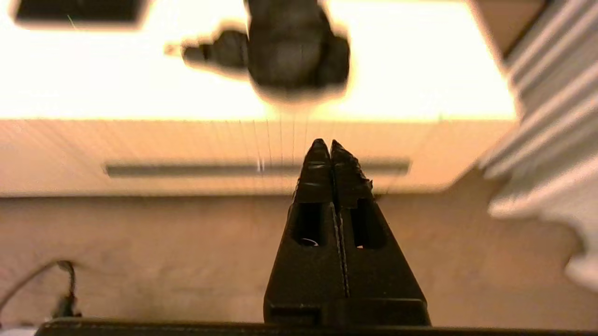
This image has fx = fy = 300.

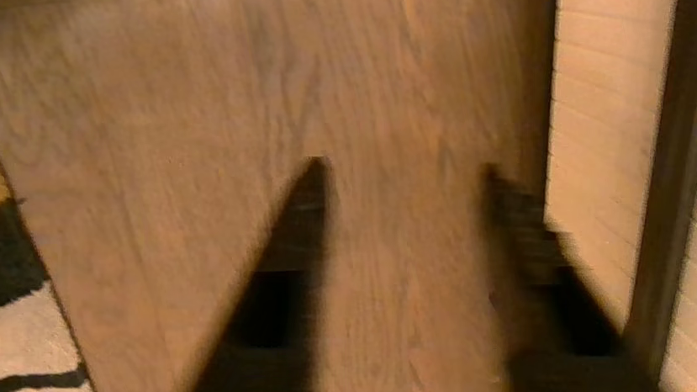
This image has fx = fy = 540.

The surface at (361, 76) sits 46.8 cm from the camera.
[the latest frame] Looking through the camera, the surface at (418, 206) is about 54.2 cm away.
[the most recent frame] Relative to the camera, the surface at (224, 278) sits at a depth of 53.5 cm.
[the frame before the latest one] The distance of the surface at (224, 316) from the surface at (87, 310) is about 32.6 cm.
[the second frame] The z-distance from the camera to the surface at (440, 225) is 55.5 cm.
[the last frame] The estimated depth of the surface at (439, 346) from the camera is 61.7 cm.
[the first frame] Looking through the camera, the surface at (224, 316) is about 69.0 cm away.
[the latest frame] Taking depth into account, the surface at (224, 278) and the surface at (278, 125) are 16.5 cm apart.
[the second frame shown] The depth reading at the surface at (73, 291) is 50.8 cm.
